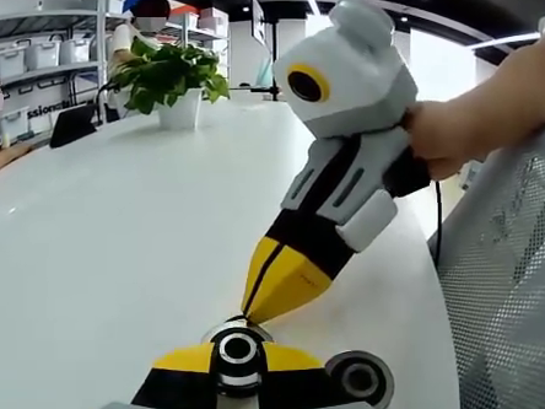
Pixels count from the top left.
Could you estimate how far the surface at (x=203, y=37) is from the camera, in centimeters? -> 375.3 cm
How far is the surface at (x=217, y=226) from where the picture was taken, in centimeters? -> 25.8 cm
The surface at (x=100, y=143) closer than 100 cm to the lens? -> Yes
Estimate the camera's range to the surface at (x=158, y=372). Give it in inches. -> 2.8 in
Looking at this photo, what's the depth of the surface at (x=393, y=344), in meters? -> 0.142 m
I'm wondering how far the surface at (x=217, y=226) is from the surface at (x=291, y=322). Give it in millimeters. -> 133 mm
